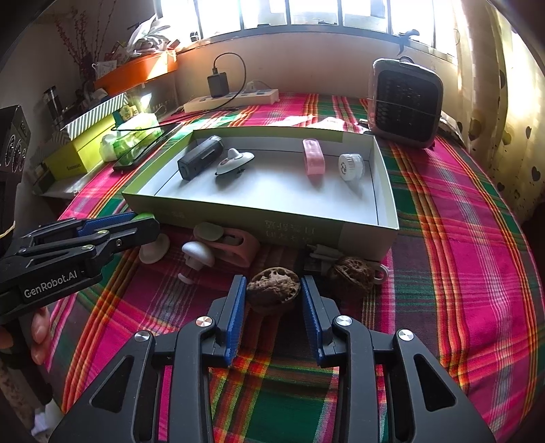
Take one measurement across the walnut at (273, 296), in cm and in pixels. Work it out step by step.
Physical span: about 2.6 cm
Opposite edges: (269, 267), (276, 313)
Apparent span = sqrt((276 - 269)^2 + (313 - 267)^2) = 47 px
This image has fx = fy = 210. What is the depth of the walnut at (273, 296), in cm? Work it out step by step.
Distance = focal length * physical span / apparent span = 210 * 2.6 / 47 = 11.6 cm
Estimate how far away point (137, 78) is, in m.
0.365
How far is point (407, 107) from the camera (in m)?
0.212
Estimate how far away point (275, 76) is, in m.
0.485
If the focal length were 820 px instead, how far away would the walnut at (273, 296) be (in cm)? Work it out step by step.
Distance = focal length * physical span / apparent span = 820 * 2.6 / 47 = 45.4 cm
